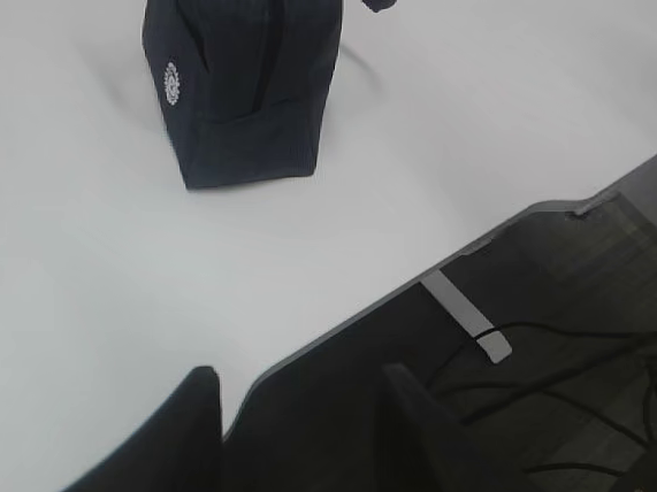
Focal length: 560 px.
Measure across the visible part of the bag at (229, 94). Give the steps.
Actual span ~ 15.0 cm
Edges: (158, 94), (327, 94)
Span in pixels = 327 - 158 = 169 px
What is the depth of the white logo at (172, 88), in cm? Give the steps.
Actual span ~ 3.4 cm
Edges: (172, 62), (172, 105)
Span in pixels = 105 - 62 = 43 px
Depth = focal length * actual span / span in pixels = 560 * 3.4 / 43 = 44.3 cm
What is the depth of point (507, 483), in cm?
7.7
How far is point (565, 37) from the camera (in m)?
0.668
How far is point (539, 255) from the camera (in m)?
1.329
